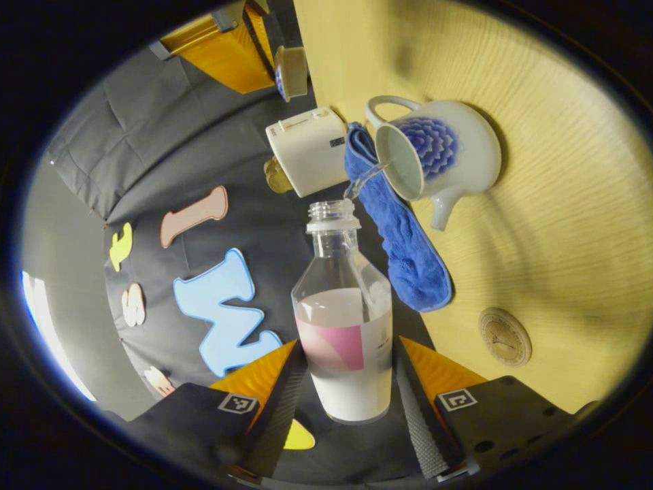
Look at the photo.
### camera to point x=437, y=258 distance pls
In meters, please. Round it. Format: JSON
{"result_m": 0.28}

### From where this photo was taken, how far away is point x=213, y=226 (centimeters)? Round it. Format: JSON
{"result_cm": 62}

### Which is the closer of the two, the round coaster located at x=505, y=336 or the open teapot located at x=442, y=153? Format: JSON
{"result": "open teapot"}

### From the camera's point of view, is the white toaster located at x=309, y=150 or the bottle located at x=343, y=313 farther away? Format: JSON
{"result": "white toaster"}

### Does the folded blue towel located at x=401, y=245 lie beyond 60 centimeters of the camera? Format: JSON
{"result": false}

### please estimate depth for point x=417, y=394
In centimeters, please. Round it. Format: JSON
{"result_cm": 7}

